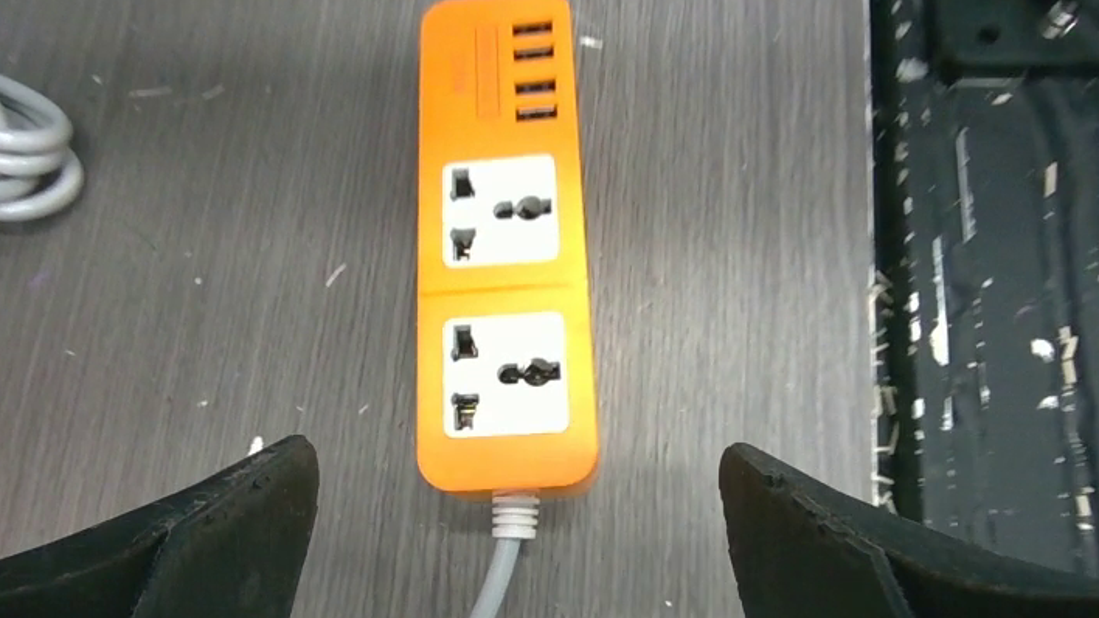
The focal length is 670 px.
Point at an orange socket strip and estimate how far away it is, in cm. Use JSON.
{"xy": [503, 333], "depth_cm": 18.6}
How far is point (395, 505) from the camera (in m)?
0.208
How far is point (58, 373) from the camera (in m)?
0.232
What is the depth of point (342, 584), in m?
0.204
